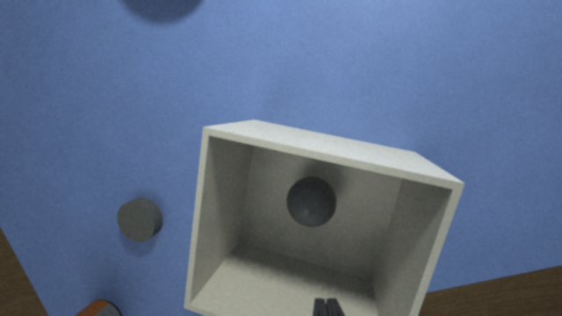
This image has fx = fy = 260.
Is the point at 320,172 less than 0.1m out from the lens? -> no
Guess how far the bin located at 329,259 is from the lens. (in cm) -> Depth: 23.8cm.
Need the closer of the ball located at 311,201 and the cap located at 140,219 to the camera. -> Should be the ball.
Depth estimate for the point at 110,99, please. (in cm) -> The depth is 26.3cm.
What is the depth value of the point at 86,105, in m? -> Looks like 0.271m.
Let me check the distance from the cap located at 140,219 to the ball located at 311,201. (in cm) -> Close to 18.4cm.
